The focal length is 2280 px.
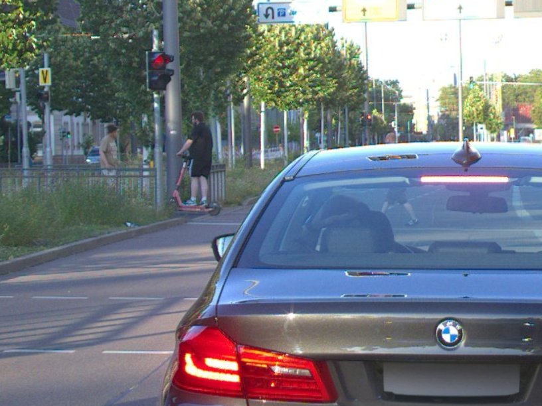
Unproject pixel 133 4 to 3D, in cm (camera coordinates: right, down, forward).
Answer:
(-320, -463, 5338)

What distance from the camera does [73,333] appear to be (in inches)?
678

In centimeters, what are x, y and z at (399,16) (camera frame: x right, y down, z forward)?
(433, -623, 7651)

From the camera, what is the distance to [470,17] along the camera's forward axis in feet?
250

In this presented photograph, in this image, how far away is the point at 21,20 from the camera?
3651cm

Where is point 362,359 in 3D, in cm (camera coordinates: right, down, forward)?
(25, 42, 609)

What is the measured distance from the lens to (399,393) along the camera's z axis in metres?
6.18

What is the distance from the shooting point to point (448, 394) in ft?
20.2

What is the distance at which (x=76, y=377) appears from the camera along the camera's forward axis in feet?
46.5

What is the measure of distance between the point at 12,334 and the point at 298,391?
11.1 m

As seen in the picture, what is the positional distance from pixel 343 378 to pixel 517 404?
0.47 m

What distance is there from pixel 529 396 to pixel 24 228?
2248 cm

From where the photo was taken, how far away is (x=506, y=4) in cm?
7603

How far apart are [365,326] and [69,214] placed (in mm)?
24521

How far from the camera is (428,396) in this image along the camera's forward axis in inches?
240

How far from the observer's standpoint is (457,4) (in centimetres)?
7623
